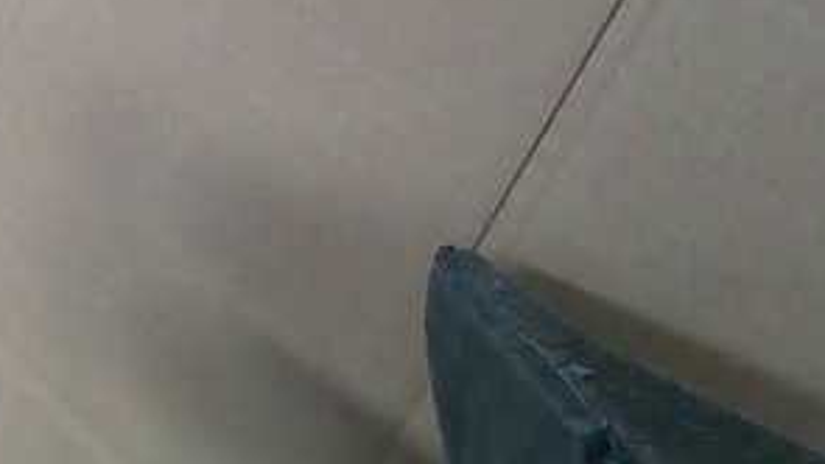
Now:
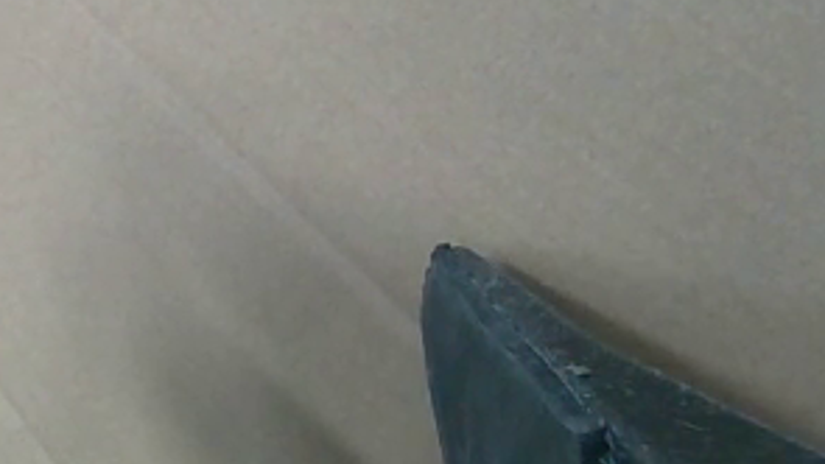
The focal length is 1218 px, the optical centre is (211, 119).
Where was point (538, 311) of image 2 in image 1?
on the gripper
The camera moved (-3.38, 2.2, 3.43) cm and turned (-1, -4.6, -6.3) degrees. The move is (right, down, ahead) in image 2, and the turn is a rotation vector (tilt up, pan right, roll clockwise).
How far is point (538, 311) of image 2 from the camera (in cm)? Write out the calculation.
Same point in image 1: it moves with the camera, so can't triangulate
Depth ≈ 11.7 cm
